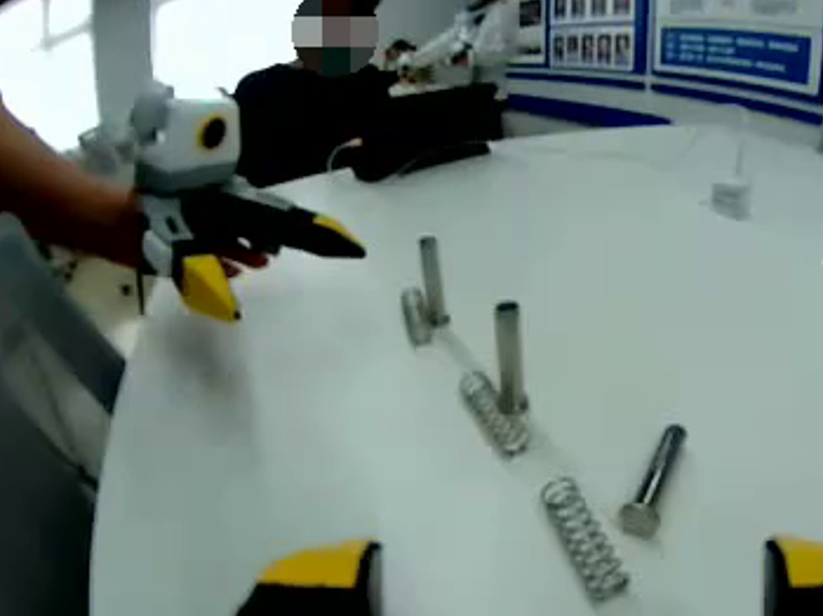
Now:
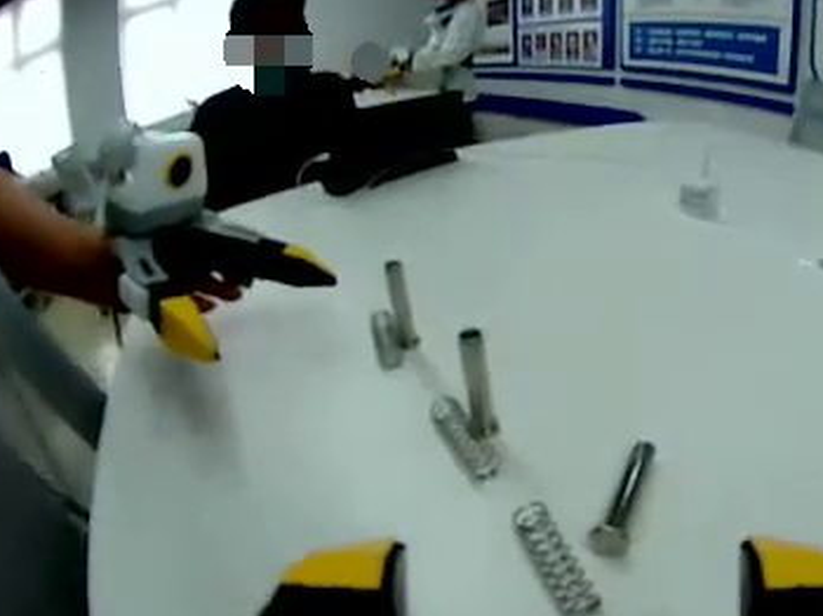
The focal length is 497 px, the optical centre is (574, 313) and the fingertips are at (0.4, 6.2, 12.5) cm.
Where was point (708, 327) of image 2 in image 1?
[738, 320]
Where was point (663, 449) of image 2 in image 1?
[692, 432]
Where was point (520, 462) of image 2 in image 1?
[550, 438]
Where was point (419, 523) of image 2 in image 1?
[441, 498]
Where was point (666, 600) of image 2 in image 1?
[695, 582]
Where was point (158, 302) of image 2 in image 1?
[182, 258]
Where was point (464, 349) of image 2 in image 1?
[499, 322]
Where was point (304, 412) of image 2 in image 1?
[328, 383]
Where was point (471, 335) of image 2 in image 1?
[508, 307]
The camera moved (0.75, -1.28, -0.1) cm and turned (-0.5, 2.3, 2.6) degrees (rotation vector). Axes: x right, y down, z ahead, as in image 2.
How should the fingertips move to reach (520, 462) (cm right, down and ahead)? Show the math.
In image 1: (550, 438)
Lens distortion: small
Without the rotation = (550, 438) rotated by (0.5, -2.3, -2.6) degrees = (536, 435)
Parallax in y = 435 - 462 = -27 px
Pixels from centre = 435 - 313 = 122 px
Depth = (focal length × move down - pixels from centre × move ahead) / parallax = (497 × (-1.28) - 122 × (-0.1)) / (-27) = (-636.16 - (-12.2)) / (-27) = -623.96 / (-27) = 23.1 cm
Right of the camera ≈ -2.6 cm
Down from the camera ≈ 7.2 cm
Offset = (right, down, depth) - fingertips = (-2.6, 7.2, 23.1) - (0.4, 6.2, 12.5) = (-3.0, 1.0, 10.6) cm
Is that point where the fingertips would close? no
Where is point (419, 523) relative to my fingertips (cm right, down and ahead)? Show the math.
In image 1: (441, 498)
Lens distortion: too large to triangulate
Depth by eye ≈ 19.4 cm
Right of the camera ≈ -6.7 cm
Down from the camera ≈ 9.1 cm
Offset = (right, down, depth) - fingertips = (-6.7, 9.1, 19.4) - (0.4, 6.2, 12.5) = (-7.1, 2.9, 6.9) cm
Is that point where the fingertips would close? no
